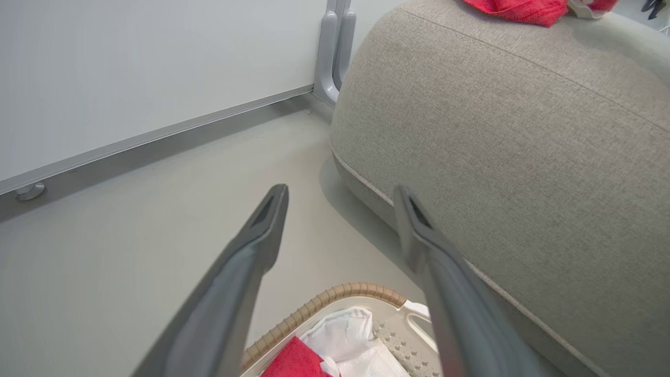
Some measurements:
[INFO] 3D distance between point (532, 92) and point (287, 33): 17.1 inches
[INFO] camera range to point (194, 262): 14.4 inches
[INFO] nearer the camera, point (532, 92) or point (287, 33): point (532, 92)
[INFO] spatial distance point (480, 189) to point (575, 199): 2.9 inches
[INFO] point (194, 262) ↔ point (236, 212) distance: 3.9 inches
